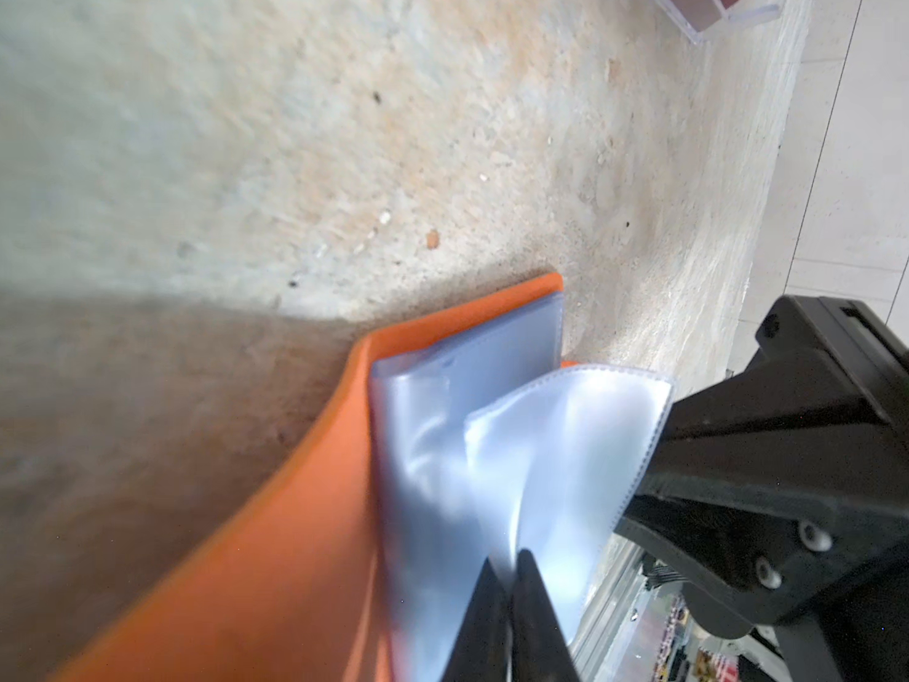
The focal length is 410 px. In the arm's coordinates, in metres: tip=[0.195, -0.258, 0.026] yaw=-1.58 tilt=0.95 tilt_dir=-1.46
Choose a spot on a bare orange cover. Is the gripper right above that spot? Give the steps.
Bare orange cover: pixel (304, 583)
Where the gripper would land: (436, 532)
Offset right in the image ≈ -0.036 m
Offset up in the image ≈ 0.024 m (as if seen from straight overhead; perspective puts the point's pixel below the landing spot)
Image right, in the arm's axes = (cos(yaw), sin(yaw)) = (cos(-1.58), sin(-1.58)) = (-0.009, -1.000)
Image up, in the arm's axes = (-sin(yaw), cos(yaw)) = (1.000, -0.009)
Move = offset right · image right + offset up · image up = -0.036 · (-0.009, -1.000) + 0.024 · (1.000, -0.009) = (0.024, 0.036) m
Target = tip + move = (0.195, -0.258) + (0.024, 0.036) = (0.219, -0.222) m
Distance to move = √(0.024² + 0.036²) = 0.043 m
Lined up (within 0.02 m)? 0.043 ≥ 0.02, so no
